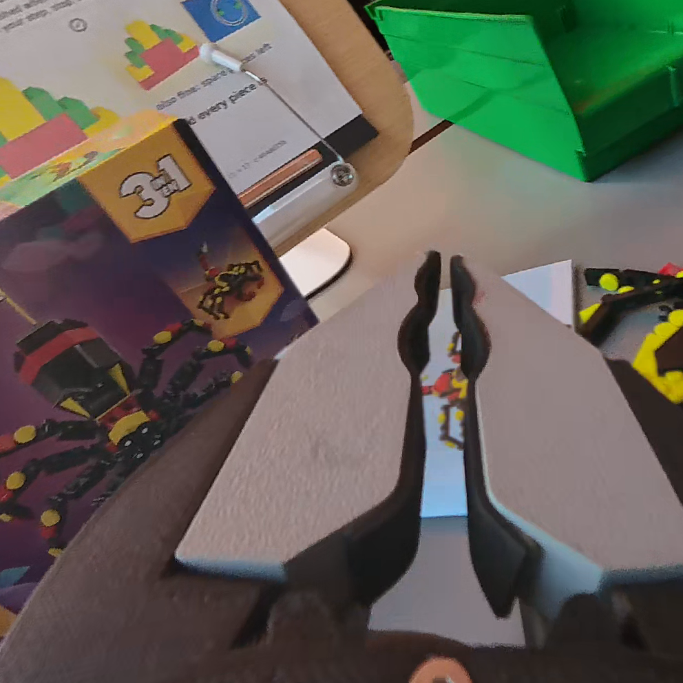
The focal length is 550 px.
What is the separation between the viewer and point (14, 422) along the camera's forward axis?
0.20 m

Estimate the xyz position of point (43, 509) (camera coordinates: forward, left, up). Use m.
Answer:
(0.221, 0.099, -0.057)

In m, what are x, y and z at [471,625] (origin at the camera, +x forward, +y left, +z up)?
(0.169, -0.041, -0.085)

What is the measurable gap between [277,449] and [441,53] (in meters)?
0.38

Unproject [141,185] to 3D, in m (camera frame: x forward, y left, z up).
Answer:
(0.196, 0.063, 0.053)

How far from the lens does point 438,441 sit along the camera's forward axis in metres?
0.22

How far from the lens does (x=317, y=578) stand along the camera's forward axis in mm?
69

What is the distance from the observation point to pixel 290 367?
0.319 feet

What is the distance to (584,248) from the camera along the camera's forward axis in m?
0.27

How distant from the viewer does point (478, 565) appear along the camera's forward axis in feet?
0.26

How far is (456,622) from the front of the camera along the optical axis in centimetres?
17.2

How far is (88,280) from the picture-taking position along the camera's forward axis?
0.20 meters

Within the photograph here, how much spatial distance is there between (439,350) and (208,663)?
212 millimetres

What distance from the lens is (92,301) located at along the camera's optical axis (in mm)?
203
